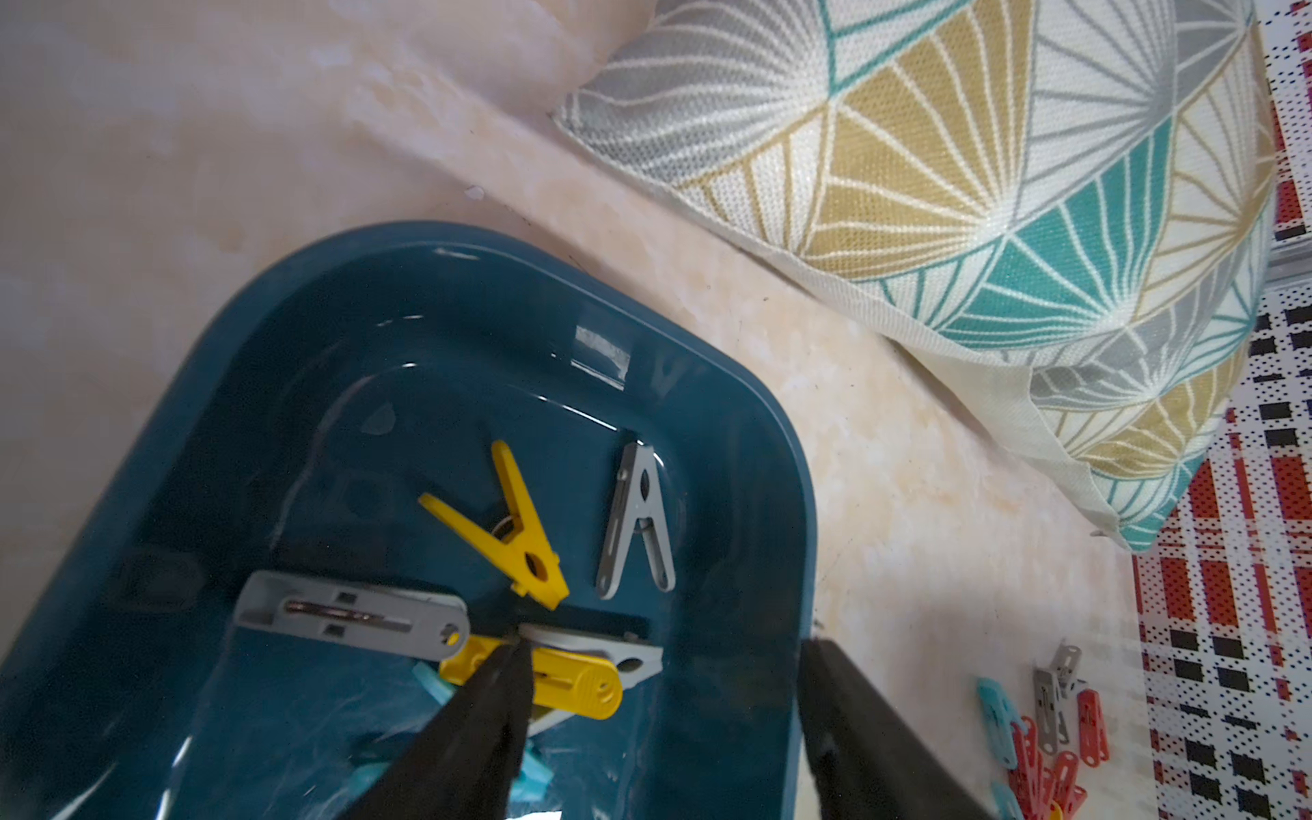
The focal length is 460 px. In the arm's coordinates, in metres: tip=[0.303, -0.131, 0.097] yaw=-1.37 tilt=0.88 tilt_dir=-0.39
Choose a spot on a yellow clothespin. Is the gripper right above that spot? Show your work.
Yellow clothespin: pixel (521, 553)
Where the gripper would land: (536, 608)
Gap right in the image ~ -0.008 m
Gap up in the image ~ 0.018 m
Image right, in the arm's axes = (cos(yaw), sin(yaw)) = (cos(-1.37), sin(-1.37)) = (0.199, -0.980)
Image up, in the arm's axes = (-sin(yaw), cos(yaw)) = (0.980, 0.199)
Move = gap right * image right + gap up * image up = -0.008 * (0.199, -0.980) + 0.018 * (0.980, 0.199) = (0.016, 0.011) m
Goal = tip + move = (0.303, -0.131) + (0.016, 0.011) = (0.319, -0.120) m
Distance to move = sqrt(0.016**2 + 0.011**2) = 0.019 m
Lined up (within 0.02 m)? 0.019 < 0.02, so yes
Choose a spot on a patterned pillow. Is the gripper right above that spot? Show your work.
Patterned pillow: pixel (1000, 172)
Where the gripper would land: (536, 608)
Gap right in the image ~ 0.100 m
Gap up in the image ~ 0.128 m
Image right, in the arm's axes = (cos(yaw), sin(yaw)) = (cos(-1.37), sin(-1.37)) = (0.199, -0.980)
Image up, in the arm's axes = (-sin(yaw), cos(yaw)) = (0.980, 0.199)
Move = gap right * image right + gap up * image up = 0.100 * (0.199, -0.980) + 0.128 * (0.980, 0.199) = (0.145, -0.073) m
Goal = tip + move = (0.303, -0.131) + (0.145, -0.073) = (0.448, -0.204) m
Distance to move = sqrt(0.145**2 + (-0.073)**2) = 0.162 m
Lined up (within 0.02 m)? 0.162 >= 0.02, so no
